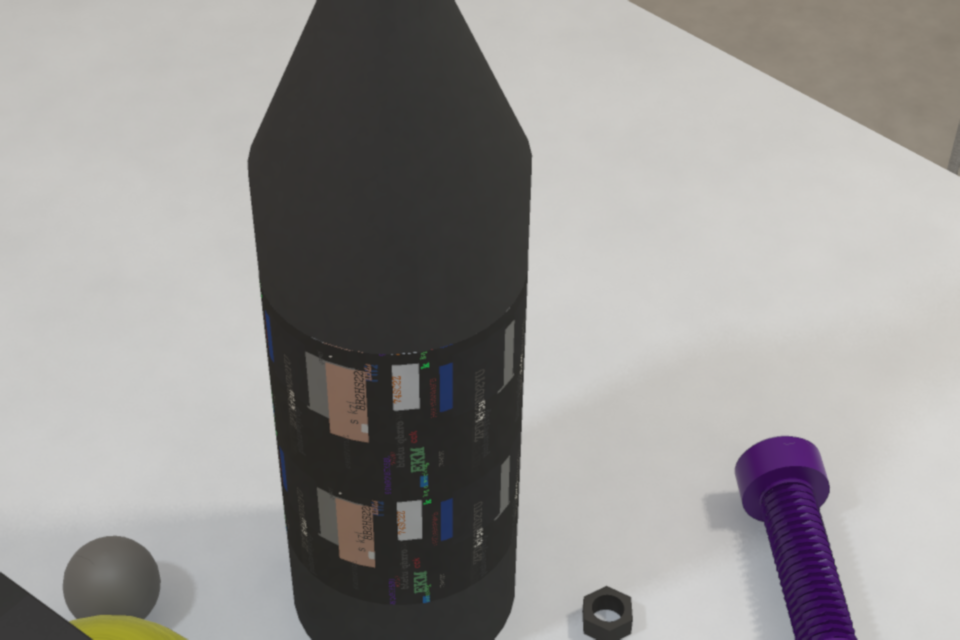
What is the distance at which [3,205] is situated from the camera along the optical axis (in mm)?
727

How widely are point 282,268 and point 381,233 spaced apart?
0.04 meters

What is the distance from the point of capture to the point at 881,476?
0.62m

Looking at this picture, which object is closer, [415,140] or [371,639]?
[415,140]

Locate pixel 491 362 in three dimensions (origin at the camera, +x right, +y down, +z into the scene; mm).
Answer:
(3, 12, 473)

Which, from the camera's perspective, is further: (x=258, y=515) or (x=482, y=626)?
(x=258, y=515)

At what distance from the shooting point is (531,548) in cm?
59.7

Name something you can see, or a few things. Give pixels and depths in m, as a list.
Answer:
- nut (610,603): 0.575 m

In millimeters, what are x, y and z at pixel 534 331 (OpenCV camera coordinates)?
(22, 5, 675)

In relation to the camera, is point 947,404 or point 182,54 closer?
point 947,404

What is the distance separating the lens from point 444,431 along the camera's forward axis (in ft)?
1.57

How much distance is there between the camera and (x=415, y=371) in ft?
1.51

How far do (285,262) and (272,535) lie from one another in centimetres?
18.0

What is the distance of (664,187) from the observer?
740 mm

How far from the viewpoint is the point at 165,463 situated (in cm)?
62.4

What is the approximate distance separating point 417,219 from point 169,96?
38.7cm

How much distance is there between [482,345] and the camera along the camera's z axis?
46.4 cm

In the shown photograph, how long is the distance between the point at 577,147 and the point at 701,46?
100mm
